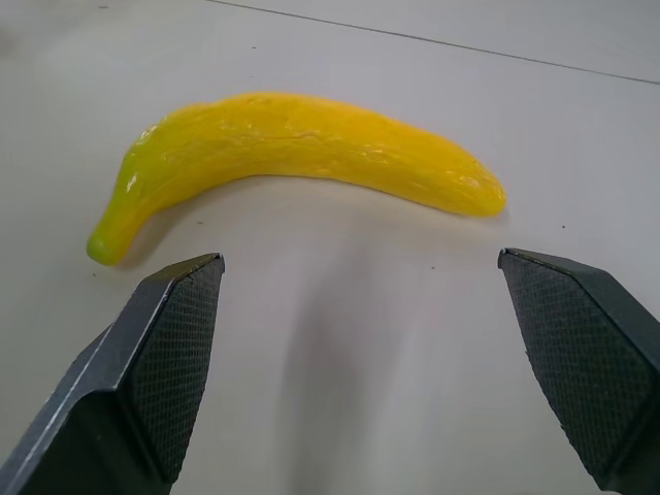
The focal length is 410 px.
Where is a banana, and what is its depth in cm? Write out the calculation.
Position in the image: (207, 144)
Endpoints: (115, 187), (454, 143)
Apparent span = sqrt((454 - 115)^2 + (187 - 143)^2) = 342 px
Actual span ≈ 13.0 cm
Depth = focal length * actual span / apparent span = 410 * 13.0 / 342 = 15.6 cm
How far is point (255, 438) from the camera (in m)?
0.114
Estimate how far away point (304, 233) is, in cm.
16.4
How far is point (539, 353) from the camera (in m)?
0.083
